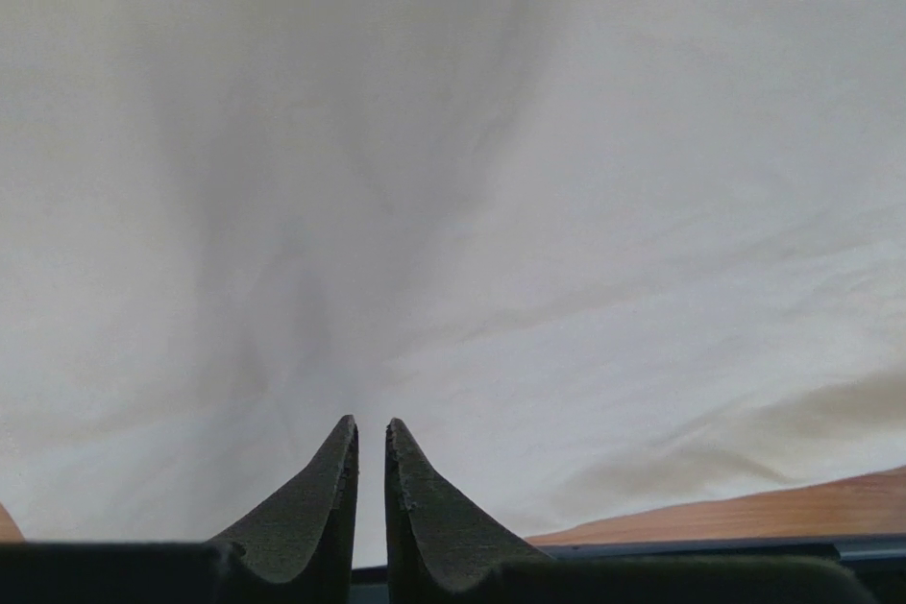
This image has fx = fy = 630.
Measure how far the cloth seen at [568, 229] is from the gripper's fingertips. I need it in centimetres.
12
